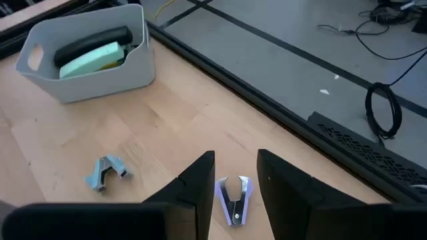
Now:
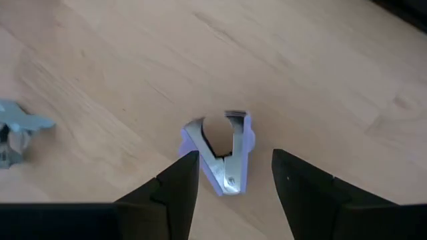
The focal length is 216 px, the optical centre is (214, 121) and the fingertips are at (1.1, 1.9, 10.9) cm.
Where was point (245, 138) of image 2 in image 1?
[247, 188]
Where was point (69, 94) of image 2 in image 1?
[149, 159]
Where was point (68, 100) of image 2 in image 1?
[147, 162]
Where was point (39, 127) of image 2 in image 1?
[129, 172]
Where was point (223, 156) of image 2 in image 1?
[234, 201]
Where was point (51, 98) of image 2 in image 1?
[137, 159]
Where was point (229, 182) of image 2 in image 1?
[236, 217]
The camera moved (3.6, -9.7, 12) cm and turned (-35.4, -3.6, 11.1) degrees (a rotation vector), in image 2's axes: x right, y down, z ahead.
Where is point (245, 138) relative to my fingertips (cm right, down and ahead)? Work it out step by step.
Match in image 1: (247, 188)
Lens distortion: small
Corrected for the turn = (247, 188) rotated by (35.4, 3.6, -11.1) degrees = (261, 41)
Disparity in y = 41 - 138 = -97 px
Pixels from centre = 41 - 121 = -80 px
Depth = (focal length * move down - pixels from centre * move ahead) / disparity = (216 * (-9.7) - (-80) * 12) / (-97) = (-2095.2 - (-960)) / (-97) = -1135.2 / (-97) = 11.7 cm
Right of the camera = (x - centre x) * depth / focal length = (245 - 214) * 11.7 / 216 = 1.7 cm
Down from the camera = (y - centre y) * depth / focal length = (138 - 121) * 11.7 / 216 = 0.9 cm
From the fingertips = (right, down, depth) - fingertips = (1.7, 0.9, 11.7) - (1.1, 1.9, 10.9) = (0.6, -1.0, 0.8) cm
Between the fingers? maybe
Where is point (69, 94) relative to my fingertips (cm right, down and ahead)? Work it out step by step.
Match in image 1: (149, 159)
Lens distortion: small
Corrected for the turn = (149, 159) rotated by (35.4, 3.6, -11.1) degrees = (155, 32)
Disparity in x = 155 - 69 = 86 px
Pixels from centre = 155 - 214 = -59 px
Depth = (focal length * move right - pixels from centre * move ahead) / disparity = (216 * 3.6 - (-59) * 12) / 86 = (777.6 - (-708)) / 86 = 1485.6 / 86 = 17.3 cm
Right of the camera = (x - centre x) * depth / focal length = (69 - 214) * 17.3 / 216 = -11.6 cm
Down from the camera = (y - centre y) * depth / focal length = (94 - 121) * 17.3 / 216 = -2.2 cm
From the fingertips = (right, down, depth) - fingertips = (-11.6, -2.2, 17.3) - (1.1, 1.9, 10.9) = (-12.7, -4.1, 6.4) cm
Between the fingers? no
